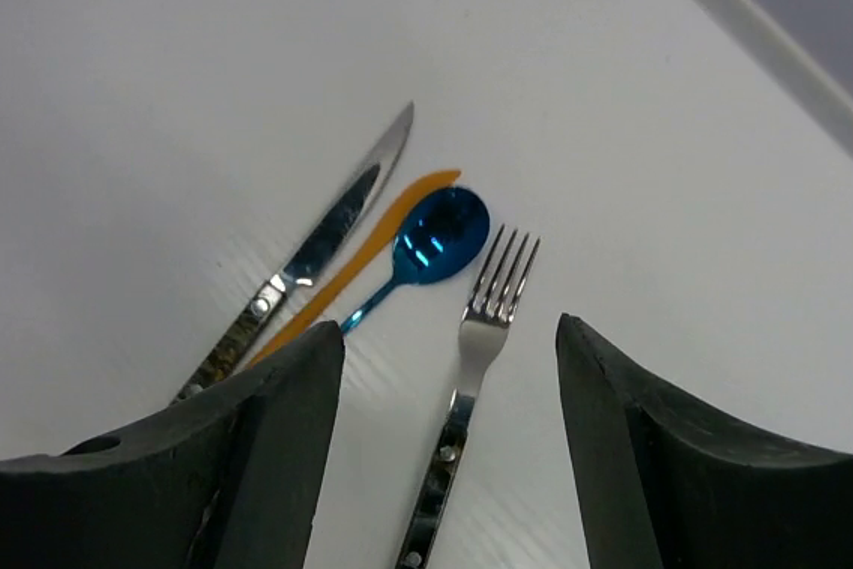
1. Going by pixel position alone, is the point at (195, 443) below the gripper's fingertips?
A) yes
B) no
A
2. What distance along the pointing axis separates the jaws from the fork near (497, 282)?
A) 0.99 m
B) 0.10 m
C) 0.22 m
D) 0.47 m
B
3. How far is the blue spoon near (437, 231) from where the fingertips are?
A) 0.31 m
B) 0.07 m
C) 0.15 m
C
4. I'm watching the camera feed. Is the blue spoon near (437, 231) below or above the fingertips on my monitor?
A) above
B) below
A
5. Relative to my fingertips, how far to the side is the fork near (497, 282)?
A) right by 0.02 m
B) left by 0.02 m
A
